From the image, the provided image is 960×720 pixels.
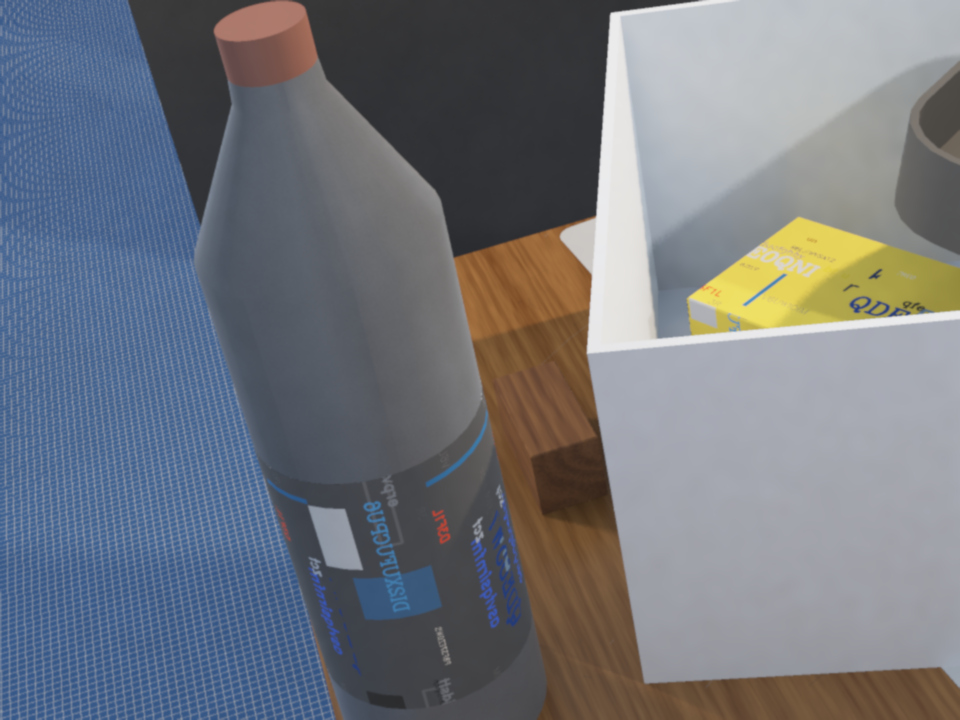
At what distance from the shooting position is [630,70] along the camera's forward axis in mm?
834

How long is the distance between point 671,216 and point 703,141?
0.160ft

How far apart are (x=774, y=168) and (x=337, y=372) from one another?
15.49 inches

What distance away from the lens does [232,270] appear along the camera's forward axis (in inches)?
20.91

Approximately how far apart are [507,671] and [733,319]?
0.22 metres

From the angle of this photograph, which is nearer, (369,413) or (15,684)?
(369,413)

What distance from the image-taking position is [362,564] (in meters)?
0.59

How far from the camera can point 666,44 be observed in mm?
823

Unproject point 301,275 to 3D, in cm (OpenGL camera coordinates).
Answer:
(-5.8, 2.7, -52.2)

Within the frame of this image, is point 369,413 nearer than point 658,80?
Yes

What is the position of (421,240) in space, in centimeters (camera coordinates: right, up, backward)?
(-1.9, 4.0, -53.7)

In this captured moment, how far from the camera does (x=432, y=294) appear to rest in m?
0.55

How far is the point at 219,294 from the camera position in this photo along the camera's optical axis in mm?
537

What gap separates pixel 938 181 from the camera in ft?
2.16

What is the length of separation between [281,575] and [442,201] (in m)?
0.79

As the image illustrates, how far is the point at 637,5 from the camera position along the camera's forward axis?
1.23 m

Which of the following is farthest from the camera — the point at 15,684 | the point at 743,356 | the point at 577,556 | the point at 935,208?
the point at 15,684
